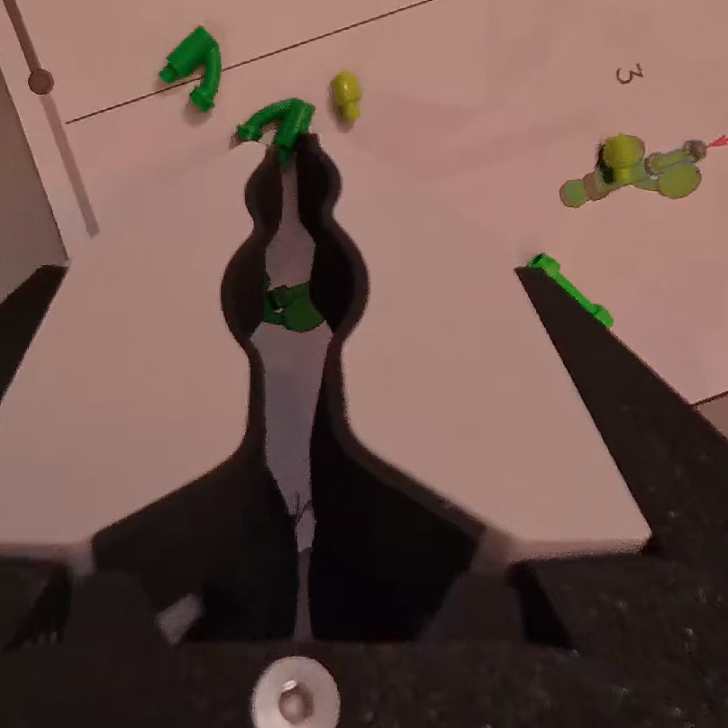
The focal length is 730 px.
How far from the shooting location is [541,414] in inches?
3.13

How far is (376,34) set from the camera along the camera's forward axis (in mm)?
137

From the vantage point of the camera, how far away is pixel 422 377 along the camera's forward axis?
82 millimetres

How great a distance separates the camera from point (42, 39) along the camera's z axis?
12.8cm

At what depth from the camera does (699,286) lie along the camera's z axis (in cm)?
15.9
